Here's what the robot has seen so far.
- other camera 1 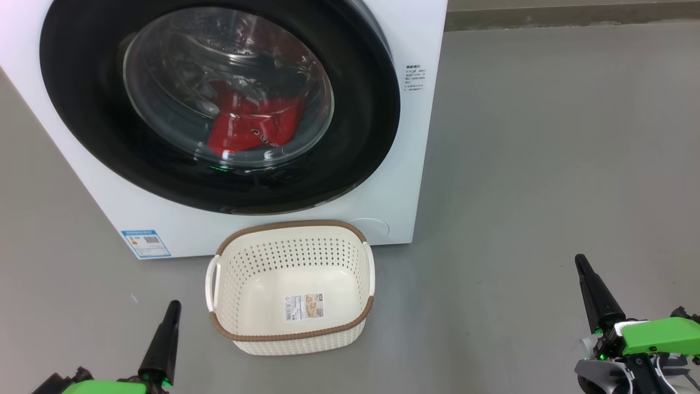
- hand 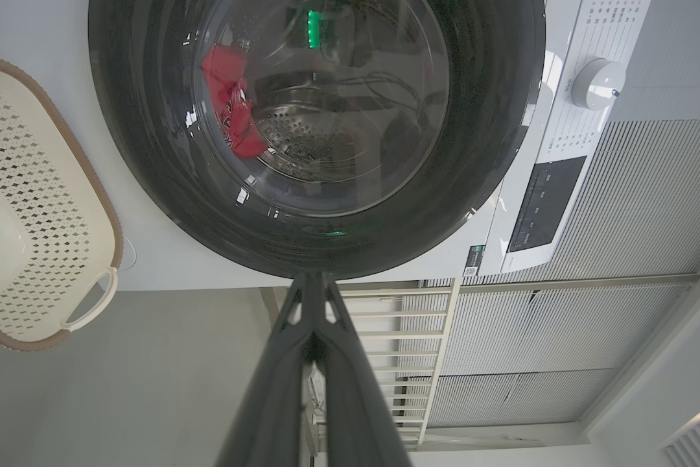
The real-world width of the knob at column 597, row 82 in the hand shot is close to 2.1 inches.
